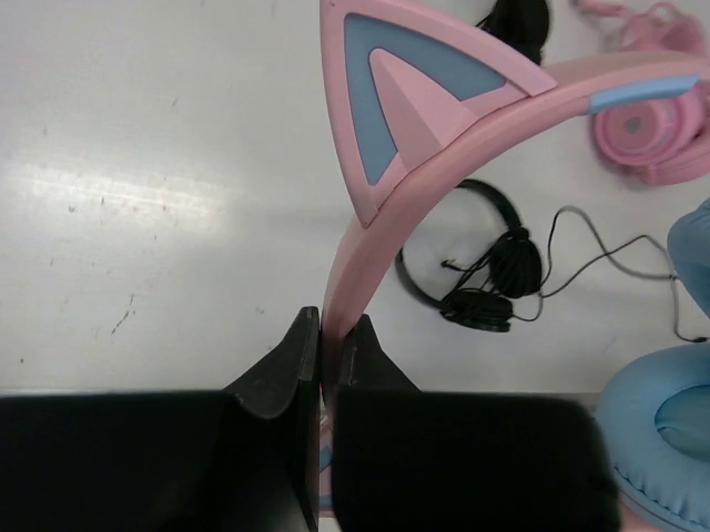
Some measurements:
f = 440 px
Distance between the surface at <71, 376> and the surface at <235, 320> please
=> 15.1 centimetres
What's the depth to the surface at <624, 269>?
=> 59.3 centimetres
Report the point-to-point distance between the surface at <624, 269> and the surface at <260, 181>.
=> 49.8 centimetres
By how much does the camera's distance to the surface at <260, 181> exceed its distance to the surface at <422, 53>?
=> 33.3 centimetres
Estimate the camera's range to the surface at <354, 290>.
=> 11.6 centimetres
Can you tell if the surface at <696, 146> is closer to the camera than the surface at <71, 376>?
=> no
